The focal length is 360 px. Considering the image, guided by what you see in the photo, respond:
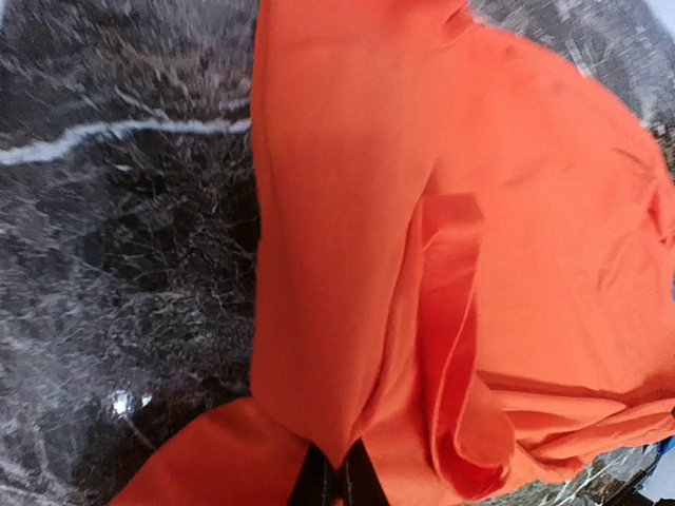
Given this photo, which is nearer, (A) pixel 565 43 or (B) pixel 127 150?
(B) pixel 127 150

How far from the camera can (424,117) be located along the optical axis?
15.1cm

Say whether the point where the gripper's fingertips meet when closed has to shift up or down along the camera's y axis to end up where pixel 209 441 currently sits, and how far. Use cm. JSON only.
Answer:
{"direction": "down", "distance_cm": 2.4}

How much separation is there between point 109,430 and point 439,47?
0.240m

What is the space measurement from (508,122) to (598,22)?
0.182 m

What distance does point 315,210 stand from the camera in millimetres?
131

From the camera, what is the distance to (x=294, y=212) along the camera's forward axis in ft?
0.432

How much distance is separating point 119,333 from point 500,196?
192 mm

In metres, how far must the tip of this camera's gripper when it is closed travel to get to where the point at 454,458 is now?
0.107

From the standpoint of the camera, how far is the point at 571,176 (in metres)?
0.191

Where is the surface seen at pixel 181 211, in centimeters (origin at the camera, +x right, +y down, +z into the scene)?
(-5.7, -1.7, 13.2)

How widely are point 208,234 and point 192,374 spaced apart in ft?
0.198

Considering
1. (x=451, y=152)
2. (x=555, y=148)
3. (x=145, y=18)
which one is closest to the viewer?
(x=145, y=18)

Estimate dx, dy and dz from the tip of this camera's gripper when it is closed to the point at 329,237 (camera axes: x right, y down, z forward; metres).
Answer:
(-0.002, -0.060, 0.036)

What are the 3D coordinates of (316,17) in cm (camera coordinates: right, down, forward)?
(-0.5, -10.0, 13.0)

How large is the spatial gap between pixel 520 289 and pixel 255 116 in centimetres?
17.0

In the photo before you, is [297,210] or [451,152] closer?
[297,210]

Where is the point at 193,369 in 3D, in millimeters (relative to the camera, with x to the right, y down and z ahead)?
(-57, 49, 141)

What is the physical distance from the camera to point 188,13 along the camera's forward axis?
0.118m

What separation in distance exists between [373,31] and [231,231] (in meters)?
0.106

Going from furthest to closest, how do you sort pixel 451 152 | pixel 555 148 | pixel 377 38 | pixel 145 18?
1. pixel 555 148
2. pixel 451 152
3. pixel 377 38
4. pixel 145 18

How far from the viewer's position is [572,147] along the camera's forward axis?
0.613 feet

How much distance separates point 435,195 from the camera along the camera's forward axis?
0.521 feet

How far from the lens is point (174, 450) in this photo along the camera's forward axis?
0.130 meters

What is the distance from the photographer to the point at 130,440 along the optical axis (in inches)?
5.33

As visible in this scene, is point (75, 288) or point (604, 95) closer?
point (75, 288)

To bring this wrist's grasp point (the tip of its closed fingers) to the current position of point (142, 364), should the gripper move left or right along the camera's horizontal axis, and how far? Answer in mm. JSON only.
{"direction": "left", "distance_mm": 80}
